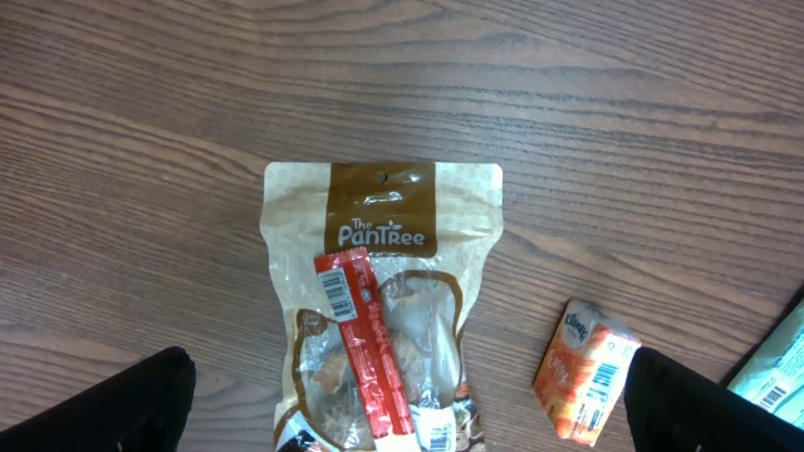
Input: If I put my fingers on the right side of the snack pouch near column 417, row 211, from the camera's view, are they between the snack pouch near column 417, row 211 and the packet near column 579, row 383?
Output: Yes.
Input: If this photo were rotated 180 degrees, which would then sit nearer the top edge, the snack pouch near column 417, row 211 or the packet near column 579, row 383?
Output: The packet.
